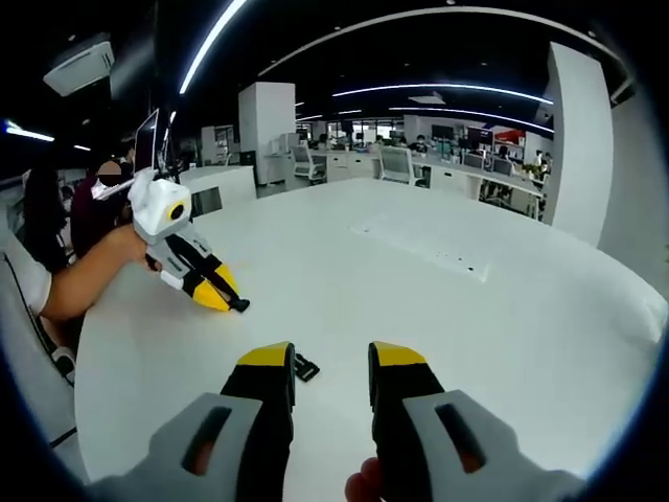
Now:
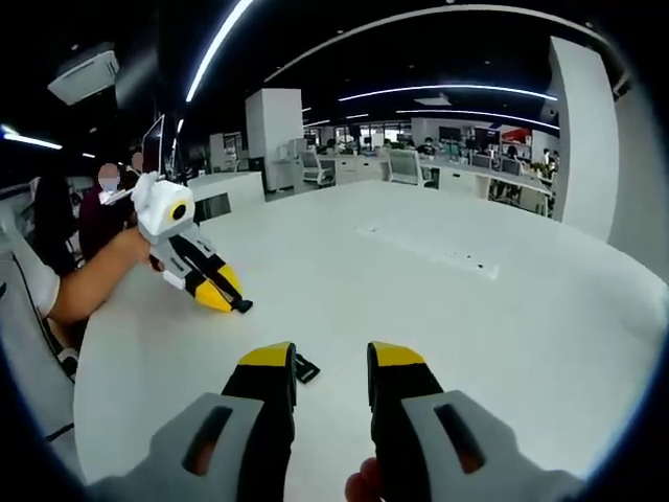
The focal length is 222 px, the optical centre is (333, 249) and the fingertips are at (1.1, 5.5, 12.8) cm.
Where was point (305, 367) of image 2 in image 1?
[304, 366]
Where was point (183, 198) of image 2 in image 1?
[181, 198]
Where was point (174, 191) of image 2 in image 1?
[172, 191]
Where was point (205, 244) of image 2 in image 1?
[201, 243]
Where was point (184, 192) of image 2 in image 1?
[182, 192]
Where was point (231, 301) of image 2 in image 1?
[228, 301]
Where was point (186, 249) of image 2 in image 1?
[182, 248]
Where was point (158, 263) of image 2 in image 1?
[155, 262]
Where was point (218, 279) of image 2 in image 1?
[216, 279]
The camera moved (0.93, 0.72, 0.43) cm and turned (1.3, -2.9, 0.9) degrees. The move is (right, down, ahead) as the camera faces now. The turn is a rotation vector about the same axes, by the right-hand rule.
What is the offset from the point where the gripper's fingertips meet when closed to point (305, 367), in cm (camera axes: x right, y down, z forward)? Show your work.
In image 1: (304, 366)
Lens distortion: noticeable, but triangulation still works here
Corrected for the turn = (304, 366) rotated by (-1.3, 2.9, -0.9) degrees = (317, 372)
Disparity in x = 317 - 305 = 12 px
Pixels from centre = 317 - 333 = -16 px
Depth = (focal length * move right - pixels from centre * move ahead) / disparity = (222 * 0.93 - (-16) * 0.43) / 12 = (206.46 - (-6.88)) / 12 = 213.34 / 12 = 17.8 cm
Right of the camera: about -2.6 cm
Down from the camera: about 10.7 cm
From the fingertips = (right, down, depth) - fingertips = (-2.6, 10.7, 17.8) - (1.1, 5.5, 12.8) = (-3.7, 5.2, 5.0) cm
If I closed now, would that point be between the fingertips? no
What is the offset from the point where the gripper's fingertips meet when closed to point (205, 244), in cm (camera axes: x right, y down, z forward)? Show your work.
In image 1: (201, 243)
Lens distortion: too large to triangulate
Depth by eye: about 27.5 cm
Right of the camera: about -18.1 cm
Down from the camera: about -0.7 cm
From the fingertips = (right, down, depth) - fingertips = (-18.1, -0.7, 27.5) - (1.1, 5.5, 12.8) = (-19.2, -6.2, 14.7) cm
If I closed now, would that point be between the fingertips? no
